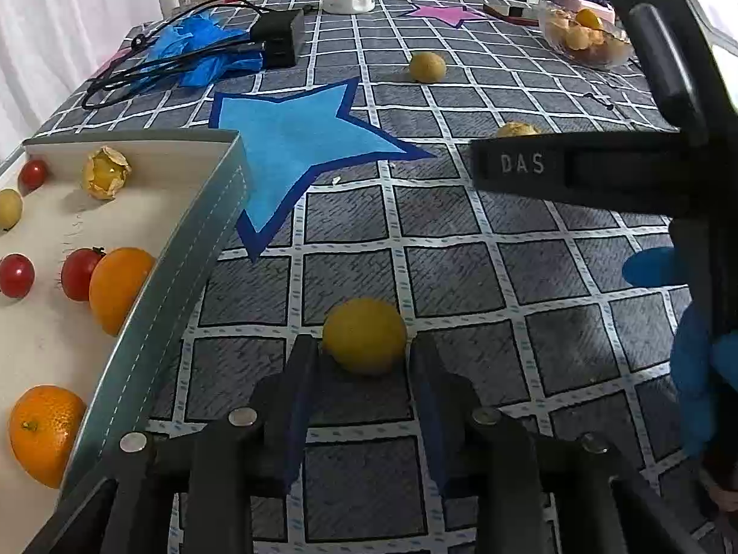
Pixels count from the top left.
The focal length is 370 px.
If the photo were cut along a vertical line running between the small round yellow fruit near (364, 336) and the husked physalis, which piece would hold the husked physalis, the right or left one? Left
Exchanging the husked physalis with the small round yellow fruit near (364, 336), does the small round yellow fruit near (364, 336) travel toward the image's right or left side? Left
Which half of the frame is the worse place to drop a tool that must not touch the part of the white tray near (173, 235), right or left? Left
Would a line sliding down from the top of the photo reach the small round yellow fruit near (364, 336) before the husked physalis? No
